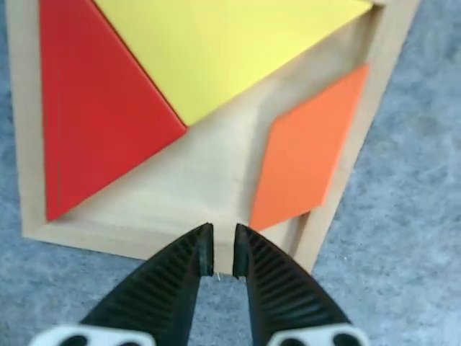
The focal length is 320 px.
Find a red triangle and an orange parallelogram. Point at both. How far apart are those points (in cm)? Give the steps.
Red triangle: at (94, 116), depth ≈ 10.9 cm
Orange parallelogram: at (306, 151), depth ≈ 11.6 cm
Difference across the image ≈ 7.3 cm
Depth difference = 11.6 - 10.9 = 0.7 cm
Straight-line distance = √(difference across the image² + depth difference²) = √(7.3² + 0.7²) = 7.3 cm
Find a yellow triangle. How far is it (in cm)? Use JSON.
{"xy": [224, 43], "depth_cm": 10.0}
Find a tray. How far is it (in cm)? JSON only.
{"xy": [209, 181], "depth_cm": 12.9}
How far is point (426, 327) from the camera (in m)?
0.163
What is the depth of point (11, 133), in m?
0.123
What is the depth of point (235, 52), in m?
0.101
